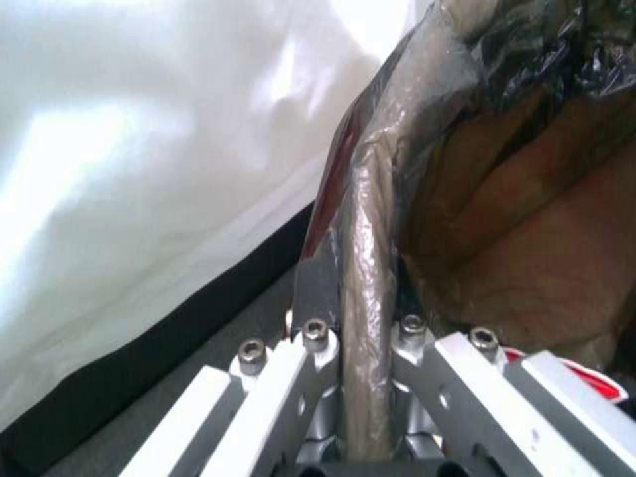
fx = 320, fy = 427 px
| distance from camera to point (x=232, y=434) (meters) | 0.071 |
| lens-to-point (x=211, y=383) distance (meters) | 0.085 |
| line length point (x=399, y=111) to point (x=404, y=364) (meters) | 0.066 |
| closer: point (x=585, y=413) or point (x=404, y=364) | point (x=585, y=413) |
| sensor-to-point (x=399, y=111) distance (meters) | 0.117 |
| point (x=487, y=395) camera range (meters) | 0.073 |
| Euclidean point (x=232, y=434)–point (x=211, y=383) (meters) | 0.018 |
